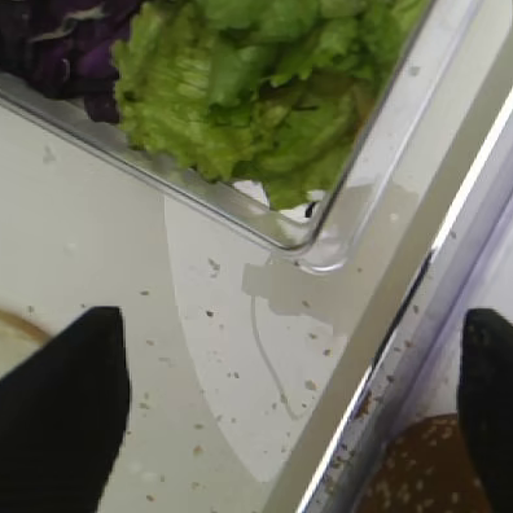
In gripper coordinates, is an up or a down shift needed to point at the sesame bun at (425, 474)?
down
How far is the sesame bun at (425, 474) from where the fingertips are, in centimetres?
8.5 centimeters
